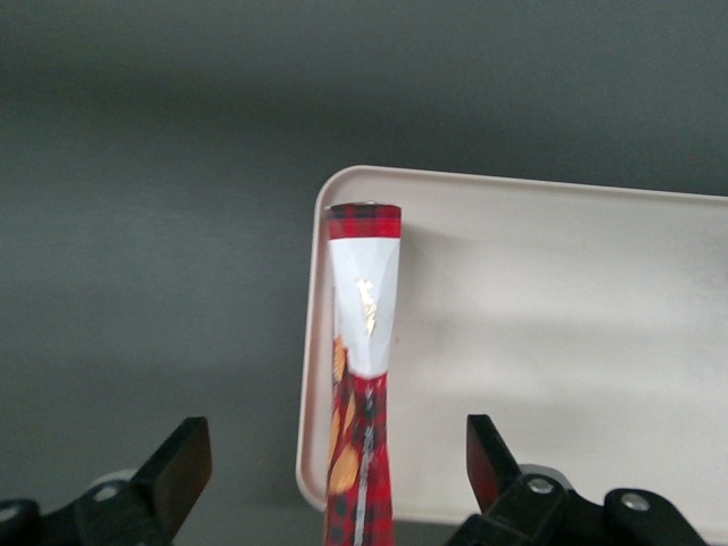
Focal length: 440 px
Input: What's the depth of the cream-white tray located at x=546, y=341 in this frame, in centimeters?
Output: In camera coordinates, the cream-white tray located at x=546, y=341 has a depth of 33.8 centimeters.
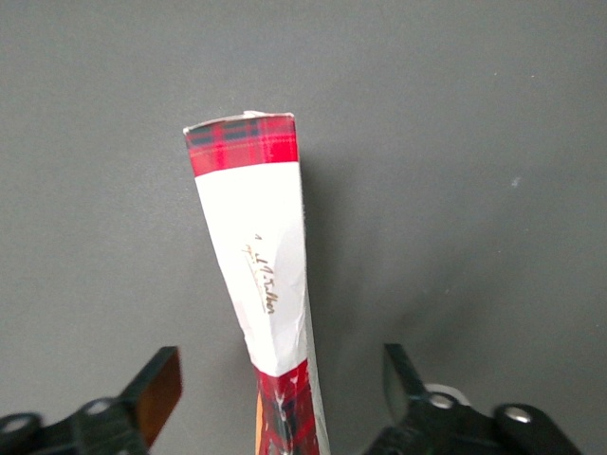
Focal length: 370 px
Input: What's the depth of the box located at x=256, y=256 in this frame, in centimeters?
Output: In camera coordinates, the box located at x=256, y=256 has a depth of 12.7 centimeters.
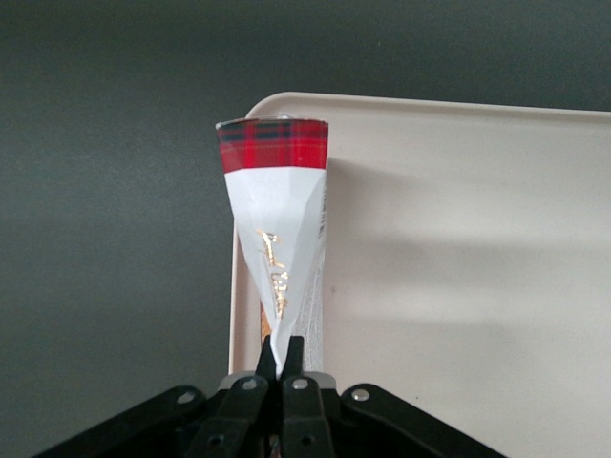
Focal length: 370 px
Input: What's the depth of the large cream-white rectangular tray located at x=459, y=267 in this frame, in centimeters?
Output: In camera coordinates, the large cream-white rectangular tray located at x=459, y=267 has a depth of 25.7 centimeters.
